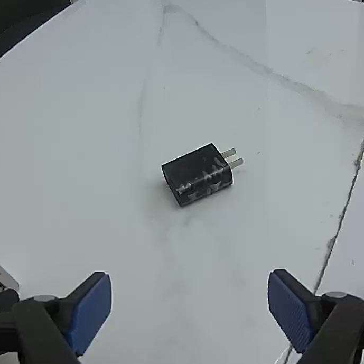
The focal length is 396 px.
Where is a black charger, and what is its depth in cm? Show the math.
Location: (198, 174)
Opposite edges: (194, 149), (214, 193)
Size in pixels = √((214 - 194)² + (193 - 149)²) = 48 px
Actual size ≈ 3.7 cm
Depth = focal length × actual size / size in pixels = 396 × 3.7 / 48 = 30.5 cm
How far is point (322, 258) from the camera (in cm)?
25.1
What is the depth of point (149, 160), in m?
0.331
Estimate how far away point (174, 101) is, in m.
0.377
